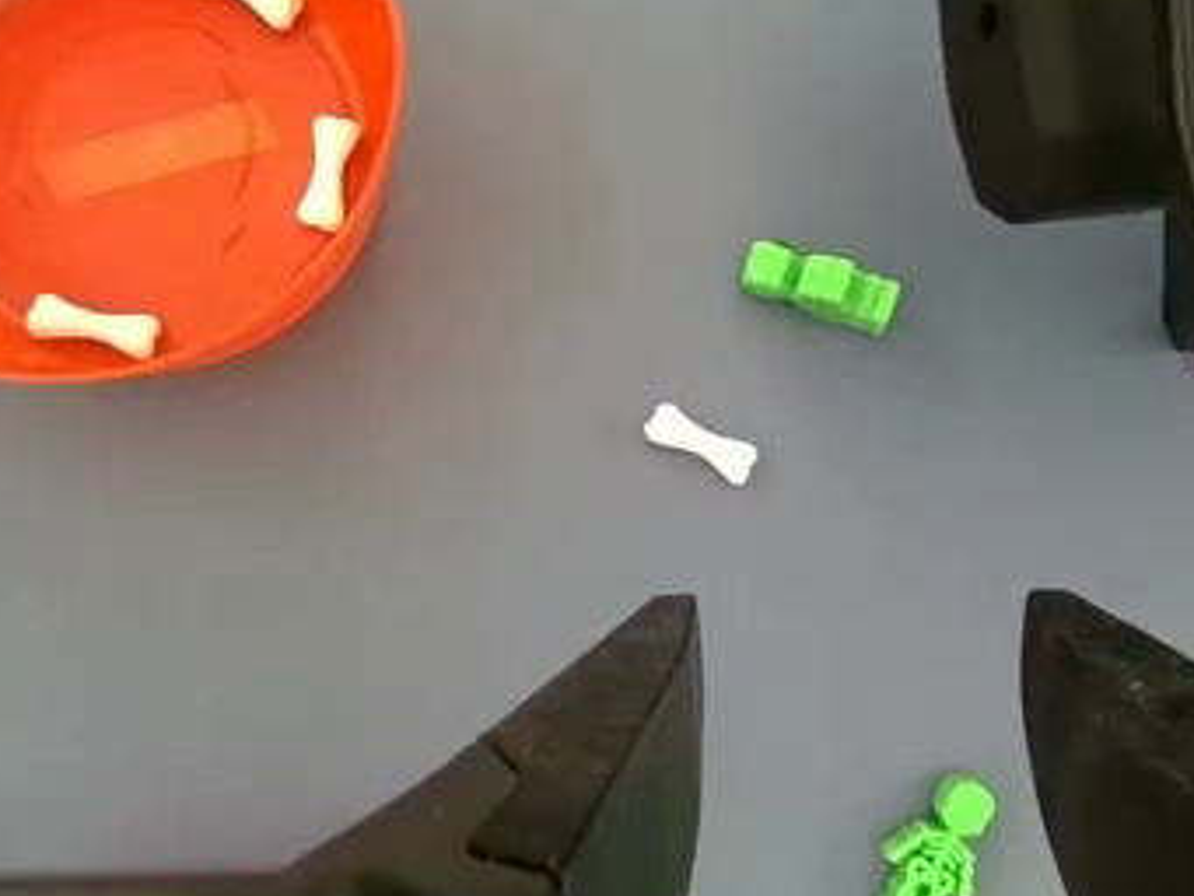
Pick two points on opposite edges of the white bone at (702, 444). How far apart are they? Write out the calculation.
True size ≈ 2.6 cm
Opposite edges: (648, 417), (754, 470)
Size in the image = √((754 - 648)² + (470 - 417)²) = 119 px
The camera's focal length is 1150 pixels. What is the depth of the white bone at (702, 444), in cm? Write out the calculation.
Depth = focal length × true size / size in the image = 1150 × 2.6 / 119 = 25.1 cm
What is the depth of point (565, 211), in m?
0.258
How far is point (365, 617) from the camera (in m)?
0.242
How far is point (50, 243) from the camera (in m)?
0.238
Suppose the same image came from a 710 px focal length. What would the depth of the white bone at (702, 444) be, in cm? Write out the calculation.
Depth = focal length × true size / size in the image = 710 × 2.6 / 119 = 15.5 cm
